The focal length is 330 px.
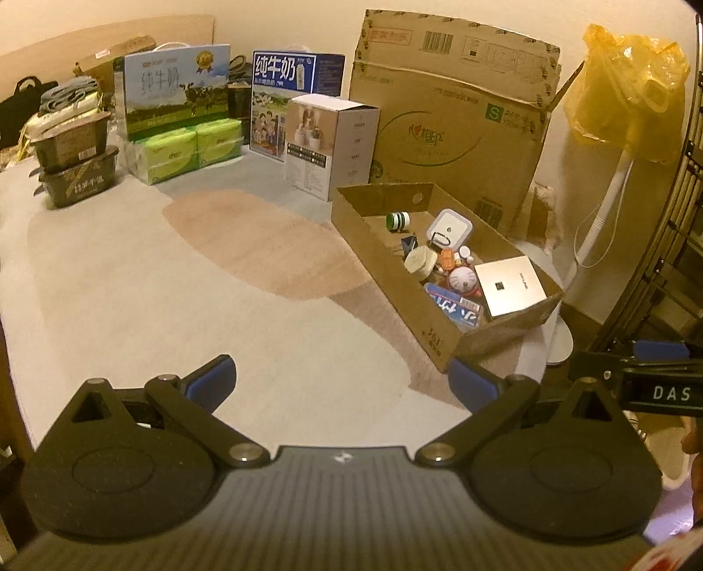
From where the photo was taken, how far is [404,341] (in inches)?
14.83

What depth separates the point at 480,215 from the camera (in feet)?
1.895

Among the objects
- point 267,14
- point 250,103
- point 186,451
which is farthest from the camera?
point 267,14

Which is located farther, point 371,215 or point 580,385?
point 371,215

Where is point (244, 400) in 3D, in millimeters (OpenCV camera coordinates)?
(-94, 118, 290)

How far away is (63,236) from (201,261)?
1.049 ft

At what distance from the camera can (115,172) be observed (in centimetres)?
64.8

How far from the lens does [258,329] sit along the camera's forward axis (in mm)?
362

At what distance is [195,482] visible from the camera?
4.7 centimetres

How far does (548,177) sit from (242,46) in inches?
65.97

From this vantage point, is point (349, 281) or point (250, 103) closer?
point (349, 281)

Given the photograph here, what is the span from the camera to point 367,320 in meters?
0.396

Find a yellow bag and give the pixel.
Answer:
(628, 84)

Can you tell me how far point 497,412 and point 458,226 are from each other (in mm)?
475

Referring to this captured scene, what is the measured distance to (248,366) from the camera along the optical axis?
0.322 meters

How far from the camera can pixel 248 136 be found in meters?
0.818

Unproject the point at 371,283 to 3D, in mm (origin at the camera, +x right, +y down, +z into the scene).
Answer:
(40, 7, 451)

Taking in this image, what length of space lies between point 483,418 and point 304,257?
1.375ft
